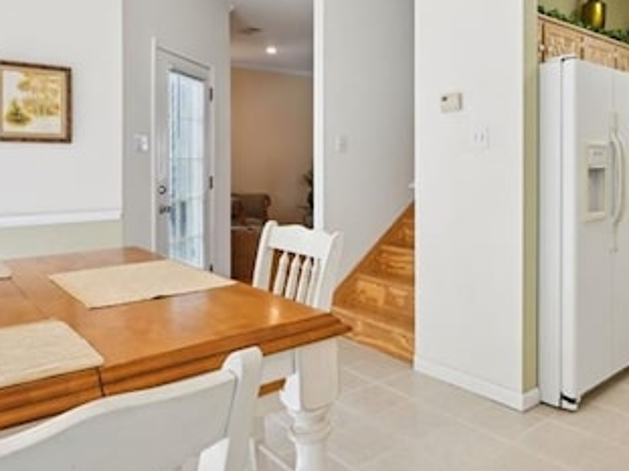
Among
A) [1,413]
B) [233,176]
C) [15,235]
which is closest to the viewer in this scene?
[1,413]

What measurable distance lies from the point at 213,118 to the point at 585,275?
12.5 feet

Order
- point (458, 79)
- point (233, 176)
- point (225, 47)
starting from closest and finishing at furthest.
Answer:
1. point (458, 79)
2. point (225, 47)
3. point (233, 176)

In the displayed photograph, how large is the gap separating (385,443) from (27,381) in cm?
181

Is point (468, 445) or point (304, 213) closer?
point (468, 445)

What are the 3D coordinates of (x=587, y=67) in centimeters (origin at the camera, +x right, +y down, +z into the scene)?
(139, -85, 252)

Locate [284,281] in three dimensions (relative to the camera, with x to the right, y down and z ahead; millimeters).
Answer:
(-89, 162, 2154)

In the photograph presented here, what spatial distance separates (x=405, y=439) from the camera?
8.41 ft

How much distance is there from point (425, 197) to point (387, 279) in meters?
1.09

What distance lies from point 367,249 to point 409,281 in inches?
20.9

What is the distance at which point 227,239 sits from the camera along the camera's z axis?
18.5 feet

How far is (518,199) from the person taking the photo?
2.64 meters

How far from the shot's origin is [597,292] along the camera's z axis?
8.93 feet

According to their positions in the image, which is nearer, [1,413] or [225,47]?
[1,413]

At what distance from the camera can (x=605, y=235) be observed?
9.00 ft

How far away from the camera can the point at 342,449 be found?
2.54 meters

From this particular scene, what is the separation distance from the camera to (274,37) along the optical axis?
671cm

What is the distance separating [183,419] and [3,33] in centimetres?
345

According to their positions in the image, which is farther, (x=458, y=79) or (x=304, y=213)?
(x=304, y=213)

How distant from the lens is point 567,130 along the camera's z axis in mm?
2525

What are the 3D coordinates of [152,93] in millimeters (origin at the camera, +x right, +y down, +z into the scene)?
(-1105, -1036, 4209)

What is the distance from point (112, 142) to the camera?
150 inches

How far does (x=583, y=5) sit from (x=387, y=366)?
9.37 feet
